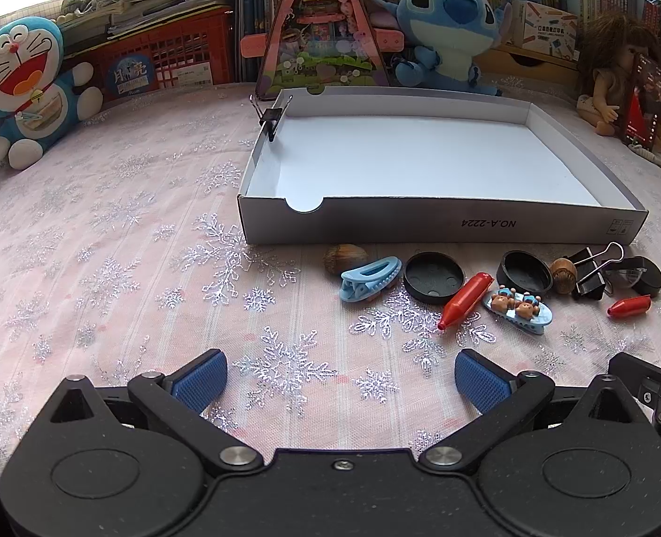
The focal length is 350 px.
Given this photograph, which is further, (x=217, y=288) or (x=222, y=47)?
(x=222, y=47)

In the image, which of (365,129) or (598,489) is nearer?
(598,489)

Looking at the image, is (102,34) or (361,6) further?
(102,34)

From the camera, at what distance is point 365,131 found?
0.325 meters

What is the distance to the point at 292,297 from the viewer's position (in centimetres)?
18.0

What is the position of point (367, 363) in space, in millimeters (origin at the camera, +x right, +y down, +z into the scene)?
(16, 42, 151)

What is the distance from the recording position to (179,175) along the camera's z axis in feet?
0.908

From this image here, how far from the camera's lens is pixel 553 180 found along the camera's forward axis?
267 millimetres

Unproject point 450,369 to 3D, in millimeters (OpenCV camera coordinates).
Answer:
(53, 45, 147)

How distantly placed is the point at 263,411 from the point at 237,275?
3.26 inches

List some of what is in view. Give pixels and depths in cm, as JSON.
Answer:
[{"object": "shallow white cardboard box", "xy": [439, 220], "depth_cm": 19.3}, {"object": "black binder clip", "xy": [271, 117], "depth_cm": 27.4}, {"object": "bear hair clip", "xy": [519, 306], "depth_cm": 15.7}, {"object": "red crate", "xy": [172, 63], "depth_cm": 45.8}]

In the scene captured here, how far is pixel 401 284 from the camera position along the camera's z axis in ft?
0.609

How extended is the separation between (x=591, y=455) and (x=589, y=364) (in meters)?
0.123

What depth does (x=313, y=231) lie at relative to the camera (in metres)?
0.200

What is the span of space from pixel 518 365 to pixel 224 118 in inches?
15.06

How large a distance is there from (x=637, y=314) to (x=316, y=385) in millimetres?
204

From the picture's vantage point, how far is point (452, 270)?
18.6 centimetres

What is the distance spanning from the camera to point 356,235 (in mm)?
202
